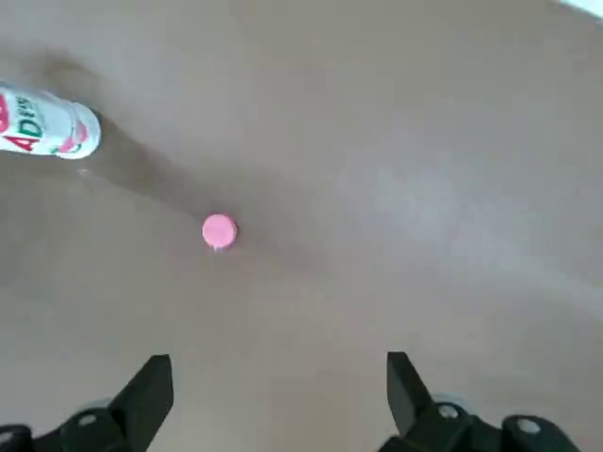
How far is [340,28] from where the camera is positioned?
1.346 feet

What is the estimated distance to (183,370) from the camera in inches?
18.28

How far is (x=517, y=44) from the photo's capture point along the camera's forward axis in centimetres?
40.3

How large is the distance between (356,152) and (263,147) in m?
0.109

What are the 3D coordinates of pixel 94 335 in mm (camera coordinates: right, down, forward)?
(-267, 139, 465)

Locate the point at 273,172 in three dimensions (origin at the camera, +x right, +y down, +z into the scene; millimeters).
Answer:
(-34, -65, 432)

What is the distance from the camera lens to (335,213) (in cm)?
43.3

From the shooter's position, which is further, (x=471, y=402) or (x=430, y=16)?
(x=471, y=402)

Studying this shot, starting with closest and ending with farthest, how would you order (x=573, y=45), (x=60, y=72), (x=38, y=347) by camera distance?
(x=573, y=45), (x=60, y=72), (x=38, y=347)

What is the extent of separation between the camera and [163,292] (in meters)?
0.454

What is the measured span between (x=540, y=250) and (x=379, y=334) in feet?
0.703

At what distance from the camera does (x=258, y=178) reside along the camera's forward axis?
0.433 m

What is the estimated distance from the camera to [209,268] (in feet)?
1.470

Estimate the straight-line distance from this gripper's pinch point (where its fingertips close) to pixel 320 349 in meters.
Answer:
0.314

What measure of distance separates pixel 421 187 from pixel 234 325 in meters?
0.282

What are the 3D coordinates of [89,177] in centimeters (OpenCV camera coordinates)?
(-26.1, -6.1, 44.3)

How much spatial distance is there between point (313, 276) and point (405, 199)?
0.469ft

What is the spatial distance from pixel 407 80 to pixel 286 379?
387mm

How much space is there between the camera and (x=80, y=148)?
0.412 metres

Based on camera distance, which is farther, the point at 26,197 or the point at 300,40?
the point at 26,197

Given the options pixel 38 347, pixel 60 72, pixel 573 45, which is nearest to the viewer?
pixel 573 45

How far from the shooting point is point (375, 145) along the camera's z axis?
42.3 centimetres

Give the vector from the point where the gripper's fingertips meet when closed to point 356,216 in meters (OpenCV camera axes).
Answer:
(0.072, -0.068, 0.277)

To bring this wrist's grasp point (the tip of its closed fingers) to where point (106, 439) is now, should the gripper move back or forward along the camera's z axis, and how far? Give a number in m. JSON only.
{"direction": "back", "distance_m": 0.070}

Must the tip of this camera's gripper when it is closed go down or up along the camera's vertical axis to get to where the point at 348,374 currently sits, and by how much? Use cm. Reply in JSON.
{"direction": "down", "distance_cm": 12.9}

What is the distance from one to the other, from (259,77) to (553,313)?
1.465ft

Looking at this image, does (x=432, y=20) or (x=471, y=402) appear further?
(x=471, y=402)
